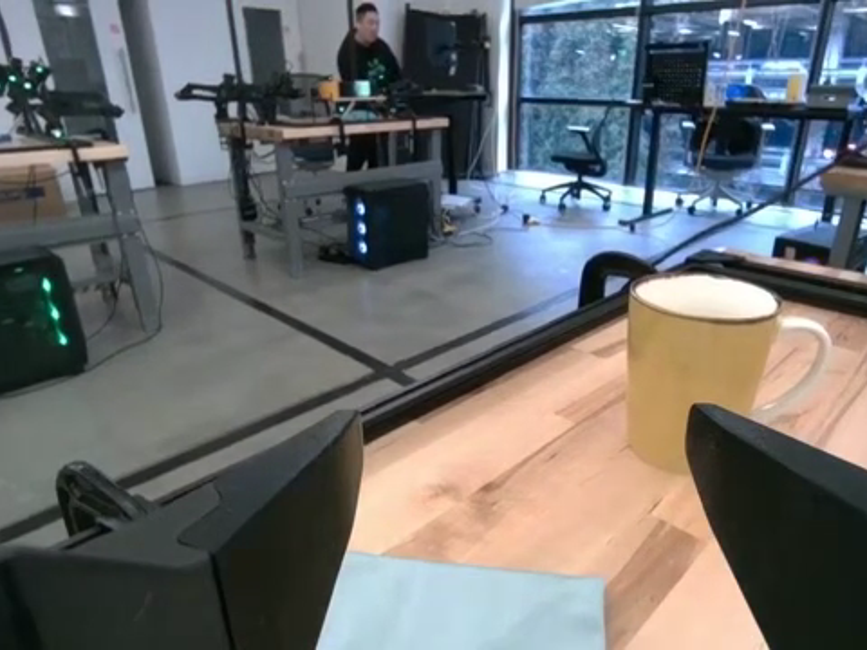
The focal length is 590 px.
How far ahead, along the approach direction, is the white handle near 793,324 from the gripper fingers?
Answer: About 26.3 centimeters
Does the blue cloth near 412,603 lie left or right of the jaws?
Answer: Left
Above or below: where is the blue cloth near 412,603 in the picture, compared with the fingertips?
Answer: Below
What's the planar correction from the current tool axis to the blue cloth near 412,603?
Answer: Left: 3.9 centimeters, down: 17.5 centimeters
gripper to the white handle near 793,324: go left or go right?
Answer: Right
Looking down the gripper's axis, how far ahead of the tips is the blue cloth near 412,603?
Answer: About 13.3 centimeters
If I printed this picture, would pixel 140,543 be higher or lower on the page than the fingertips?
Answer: Lower
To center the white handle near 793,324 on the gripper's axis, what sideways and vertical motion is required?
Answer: Right: 20.1 centimeters, down: 7.0 centimeters
